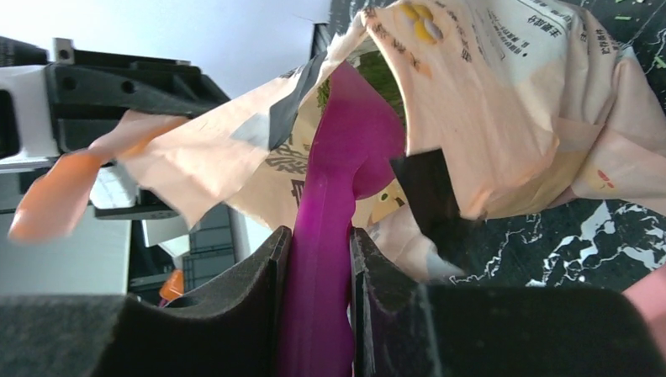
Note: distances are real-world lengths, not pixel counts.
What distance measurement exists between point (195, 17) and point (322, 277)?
0.69 metres

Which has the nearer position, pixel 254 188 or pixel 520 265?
pixel 254 188

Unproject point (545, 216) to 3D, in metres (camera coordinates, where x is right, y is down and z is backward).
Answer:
(0.160, 0.021, -0.270)

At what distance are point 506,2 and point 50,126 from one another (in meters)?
0.28

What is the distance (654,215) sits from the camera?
0.20m

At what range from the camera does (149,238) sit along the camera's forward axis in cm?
105.6

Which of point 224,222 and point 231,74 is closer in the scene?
point 231,74

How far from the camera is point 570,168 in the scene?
0.625 feet

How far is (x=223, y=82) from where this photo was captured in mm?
789

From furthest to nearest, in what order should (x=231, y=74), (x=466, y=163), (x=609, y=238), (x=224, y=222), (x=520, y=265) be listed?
1. (x=224, y=222)
2. (x=231, y=74)
3. (x=520, y=265)
4. (x=609, y=238)
5. (x=466, y=163)

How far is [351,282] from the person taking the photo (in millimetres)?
117

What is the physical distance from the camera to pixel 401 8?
0.441 ft

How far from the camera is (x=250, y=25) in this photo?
708 millimetres

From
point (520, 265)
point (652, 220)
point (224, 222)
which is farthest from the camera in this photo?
point (224, 222)

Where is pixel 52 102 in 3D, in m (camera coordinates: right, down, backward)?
(-0.176, -0.054, -0.230)

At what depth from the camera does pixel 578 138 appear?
177 millimetres

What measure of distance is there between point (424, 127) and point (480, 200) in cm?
3.3

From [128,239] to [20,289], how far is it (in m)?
0.73

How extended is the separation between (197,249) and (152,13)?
2074mm

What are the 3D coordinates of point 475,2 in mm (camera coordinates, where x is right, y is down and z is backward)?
(63, -83, -160)

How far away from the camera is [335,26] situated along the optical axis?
2.139 ft

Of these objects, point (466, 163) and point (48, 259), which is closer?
point (466, 163)

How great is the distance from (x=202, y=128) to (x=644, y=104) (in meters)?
0.22
